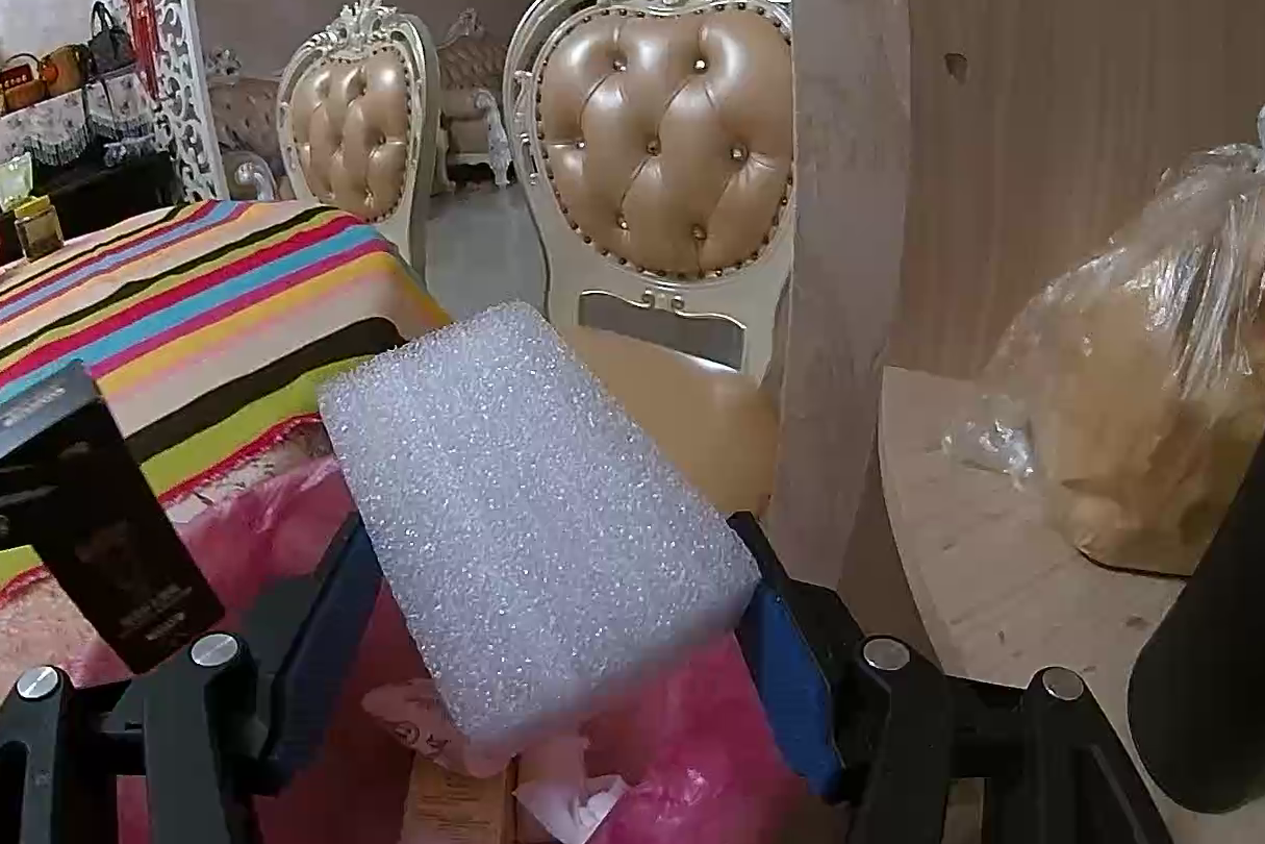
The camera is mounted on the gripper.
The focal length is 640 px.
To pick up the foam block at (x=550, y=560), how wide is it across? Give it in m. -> 0.051 m.
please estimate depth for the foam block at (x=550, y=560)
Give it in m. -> 0.098 m.
